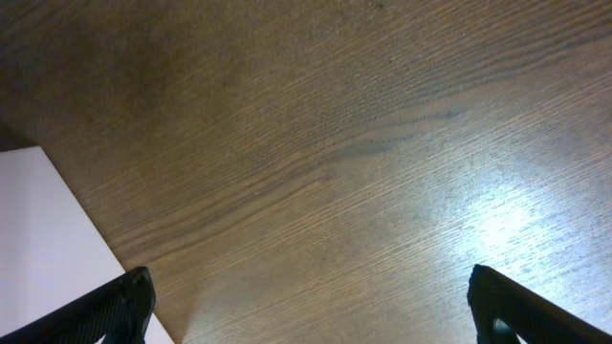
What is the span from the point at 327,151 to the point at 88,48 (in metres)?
0.169

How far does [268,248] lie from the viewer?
230 millimetres

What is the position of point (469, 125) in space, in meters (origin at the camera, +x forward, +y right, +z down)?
(0.209, 0.113, -0.031)

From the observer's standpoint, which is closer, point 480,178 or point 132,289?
point 132,289

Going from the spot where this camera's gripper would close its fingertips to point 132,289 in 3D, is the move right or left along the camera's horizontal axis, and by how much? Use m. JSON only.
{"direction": "left", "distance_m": 0.046}

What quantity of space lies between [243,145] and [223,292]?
11.6cm

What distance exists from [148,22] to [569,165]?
299 mm

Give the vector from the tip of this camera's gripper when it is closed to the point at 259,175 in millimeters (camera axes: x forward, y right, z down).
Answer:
(122, -30, -32)

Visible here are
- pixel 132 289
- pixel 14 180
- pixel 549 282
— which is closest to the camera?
pixel 132 289

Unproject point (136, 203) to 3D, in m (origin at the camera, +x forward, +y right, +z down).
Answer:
(0.222, -0.120, 0.023)

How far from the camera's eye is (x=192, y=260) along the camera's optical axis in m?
0.232

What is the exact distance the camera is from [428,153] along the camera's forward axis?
0.699ft

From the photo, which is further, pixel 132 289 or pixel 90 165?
pixel 90 165

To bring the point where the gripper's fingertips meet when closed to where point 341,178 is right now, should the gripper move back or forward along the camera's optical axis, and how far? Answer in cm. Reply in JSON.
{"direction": "forward", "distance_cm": 12.2}

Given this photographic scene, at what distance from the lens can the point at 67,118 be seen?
0.207m

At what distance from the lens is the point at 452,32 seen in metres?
0.195

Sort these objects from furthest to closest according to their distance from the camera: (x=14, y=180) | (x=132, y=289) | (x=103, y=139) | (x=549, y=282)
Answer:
(x=549, y=282) → (x=103, y=139) → (x=14, y=180) → (x=132, y=289)

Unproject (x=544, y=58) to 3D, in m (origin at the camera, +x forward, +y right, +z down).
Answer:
(0.199, 0.156, -0.073)

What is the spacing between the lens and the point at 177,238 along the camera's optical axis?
0.748 feet

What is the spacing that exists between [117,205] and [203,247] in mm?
68

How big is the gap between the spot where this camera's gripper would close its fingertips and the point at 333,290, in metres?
0.155

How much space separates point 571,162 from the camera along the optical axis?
21.4 centimetres

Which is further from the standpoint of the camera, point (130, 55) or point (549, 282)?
point (549, 282)

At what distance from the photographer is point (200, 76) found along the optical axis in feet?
0.661

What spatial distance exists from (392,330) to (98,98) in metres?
0.275

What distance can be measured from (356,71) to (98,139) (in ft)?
0.592

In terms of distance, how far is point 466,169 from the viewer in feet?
0.707
